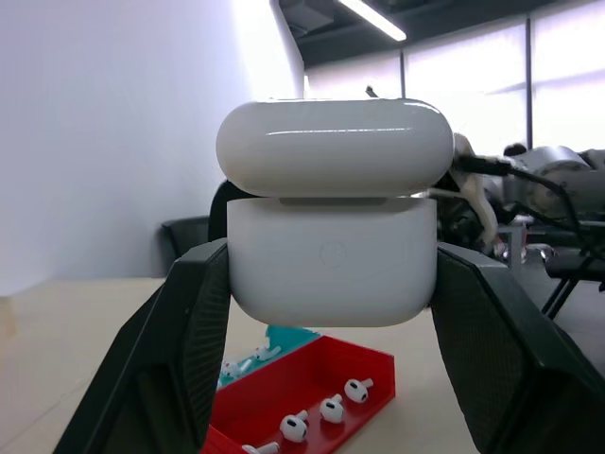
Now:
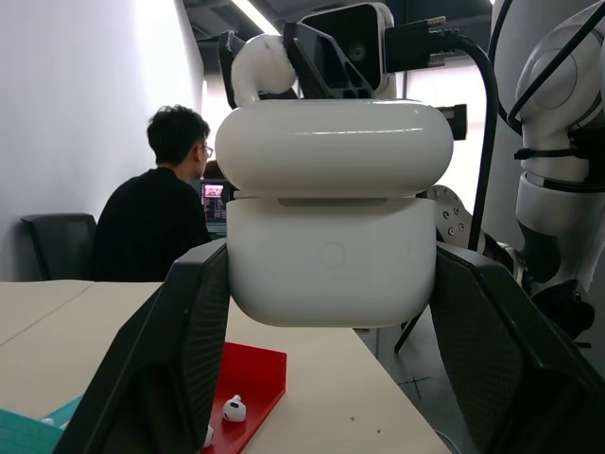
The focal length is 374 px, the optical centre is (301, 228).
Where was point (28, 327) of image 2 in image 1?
hidden
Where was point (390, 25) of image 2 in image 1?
out of view
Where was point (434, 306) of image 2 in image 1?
on the gripper
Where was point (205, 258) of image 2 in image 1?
on the gripper
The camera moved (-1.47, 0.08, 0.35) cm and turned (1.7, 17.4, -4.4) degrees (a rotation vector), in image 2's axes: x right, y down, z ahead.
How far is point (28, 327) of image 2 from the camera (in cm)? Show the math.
Match in image 1: hidden, so can't triangulate
Depth ≈ 45.7 cm
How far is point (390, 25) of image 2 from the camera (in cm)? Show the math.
Match in image 1: out of view, so can't triangulate
Depth ≈ 19.4 cm
